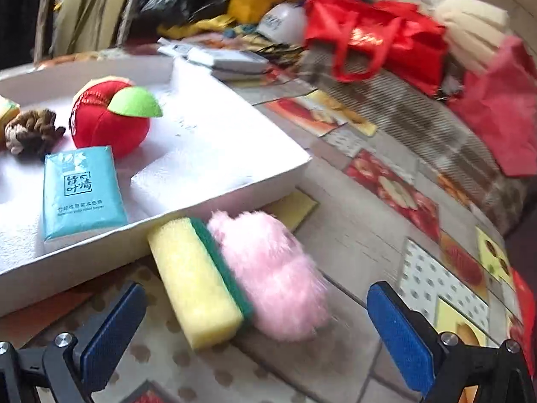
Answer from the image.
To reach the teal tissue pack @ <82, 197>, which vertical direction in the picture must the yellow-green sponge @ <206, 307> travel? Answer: Up
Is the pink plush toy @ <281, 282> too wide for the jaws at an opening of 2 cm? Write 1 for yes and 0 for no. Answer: 1
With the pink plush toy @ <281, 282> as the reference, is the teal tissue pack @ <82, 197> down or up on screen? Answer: Up
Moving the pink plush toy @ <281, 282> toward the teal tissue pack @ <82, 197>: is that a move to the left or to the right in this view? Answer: Left
